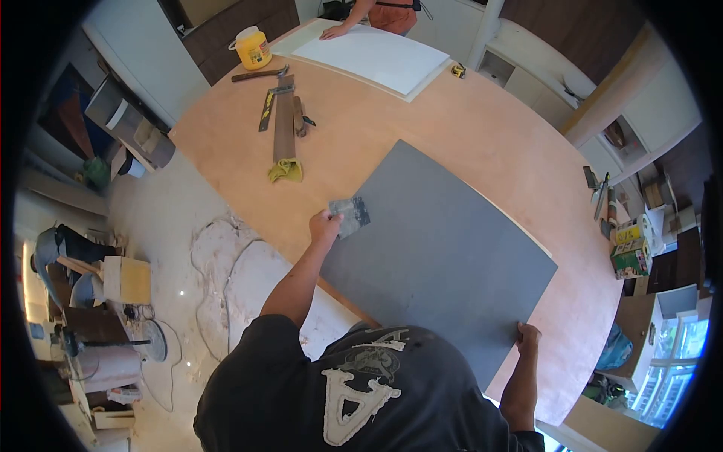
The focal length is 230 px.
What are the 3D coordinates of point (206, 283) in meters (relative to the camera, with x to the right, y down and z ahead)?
(-1.186, 0.375, 1.374)

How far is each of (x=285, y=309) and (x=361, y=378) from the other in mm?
250

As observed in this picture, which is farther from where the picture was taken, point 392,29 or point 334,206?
point 392,29

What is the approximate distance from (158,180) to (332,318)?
215.2 cm

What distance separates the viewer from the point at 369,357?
0.258 metres

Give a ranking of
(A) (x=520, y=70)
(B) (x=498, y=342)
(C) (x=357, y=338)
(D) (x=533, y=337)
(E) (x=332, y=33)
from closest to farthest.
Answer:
(C) (x=357, y=338)
(D) (x=533, y=337)
(B) (x=498, y=342)
(E) (x=332, y=33)
(A) (x=520, y=70)

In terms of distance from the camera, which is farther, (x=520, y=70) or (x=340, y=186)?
(x=520, y=70)

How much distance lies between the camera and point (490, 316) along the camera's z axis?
1.927ft

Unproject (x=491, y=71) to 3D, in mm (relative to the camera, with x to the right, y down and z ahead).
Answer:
(1327, -1717, 1745)

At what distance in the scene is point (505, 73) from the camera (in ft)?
5.265

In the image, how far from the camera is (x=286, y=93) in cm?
81.6

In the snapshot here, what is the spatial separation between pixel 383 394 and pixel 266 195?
672mm

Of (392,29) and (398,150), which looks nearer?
(398,150)

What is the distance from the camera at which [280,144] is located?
0.735m

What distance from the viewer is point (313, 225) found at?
0.598m

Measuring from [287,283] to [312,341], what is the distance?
99.5 cm

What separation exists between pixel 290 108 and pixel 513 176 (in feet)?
2.922

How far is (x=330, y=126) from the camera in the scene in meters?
0.762

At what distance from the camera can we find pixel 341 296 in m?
0.609

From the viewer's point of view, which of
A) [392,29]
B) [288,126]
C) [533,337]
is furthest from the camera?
[392,29]

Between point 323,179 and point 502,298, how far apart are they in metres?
0.671

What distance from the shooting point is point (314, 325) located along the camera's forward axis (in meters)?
1.363

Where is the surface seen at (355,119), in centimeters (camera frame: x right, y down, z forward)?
(-4.3, -41.2, 77.3)
